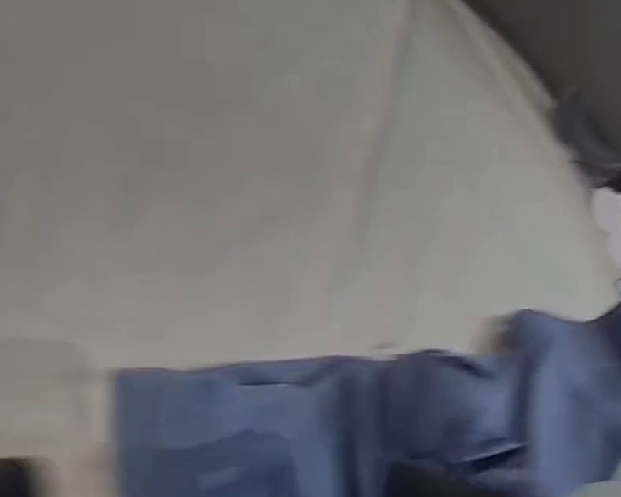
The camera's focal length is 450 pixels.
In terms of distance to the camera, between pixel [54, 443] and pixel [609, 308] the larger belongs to pixel [609, 308].
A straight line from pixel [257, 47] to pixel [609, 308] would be four hundred seventy-one millimetres long.
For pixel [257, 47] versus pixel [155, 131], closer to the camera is pixel [155, 131].
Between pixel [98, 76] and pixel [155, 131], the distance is sixty-six millimetres.
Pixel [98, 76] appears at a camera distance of two hundred seventy-nine millimetres.
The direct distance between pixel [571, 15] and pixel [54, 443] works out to one thousand eighty millimetres.
